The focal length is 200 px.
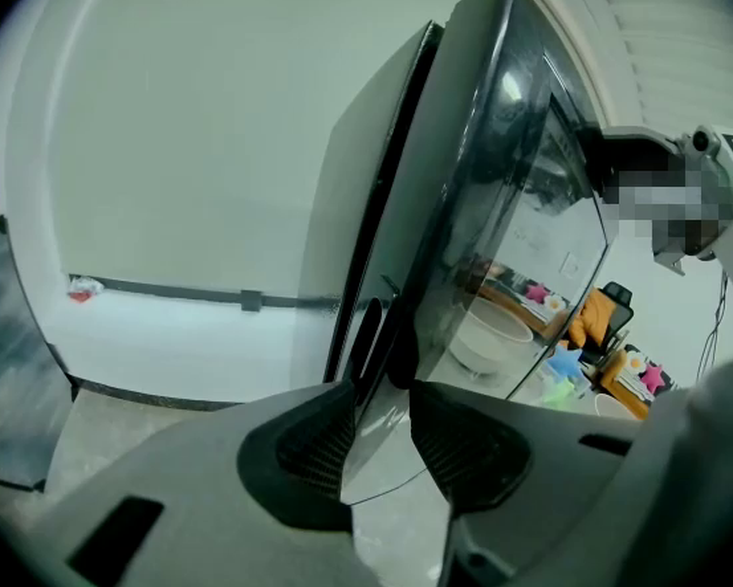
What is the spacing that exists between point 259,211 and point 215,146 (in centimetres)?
24.8

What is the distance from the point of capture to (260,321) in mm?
769

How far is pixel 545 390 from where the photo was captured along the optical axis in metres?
1.101

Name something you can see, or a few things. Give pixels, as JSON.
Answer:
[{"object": "door", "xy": [505, 236]}]

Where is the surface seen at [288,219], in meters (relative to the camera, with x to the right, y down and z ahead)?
(-0.271, -0.252, 0.641)

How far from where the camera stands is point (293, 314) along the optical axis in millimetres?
838

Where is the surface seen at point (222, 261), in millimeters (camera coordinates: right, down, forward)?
(-533, -111, 651)

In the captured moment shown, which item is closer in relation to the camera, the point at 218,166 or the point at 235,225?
the point at 218,166

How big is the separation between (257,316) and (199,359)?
10.97 inches

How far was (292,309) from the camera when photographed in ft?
2.811

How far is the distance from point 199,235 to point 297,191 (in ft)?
1.229

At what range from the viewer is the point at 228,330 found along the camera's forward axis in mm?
698

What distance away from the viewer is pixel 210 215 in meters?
0.546

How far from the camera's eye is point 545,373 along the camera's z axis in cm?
117.6

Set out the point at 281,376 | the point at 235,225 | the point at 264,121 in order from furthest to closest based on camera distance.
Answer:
the point at 281,376 > the point at 235,225 > the point at 264,121

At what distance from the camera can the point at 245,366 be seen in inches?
26.34

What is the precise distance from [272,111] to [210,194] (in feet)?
1.039

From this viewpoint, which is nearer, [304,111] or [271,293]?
[304,111]
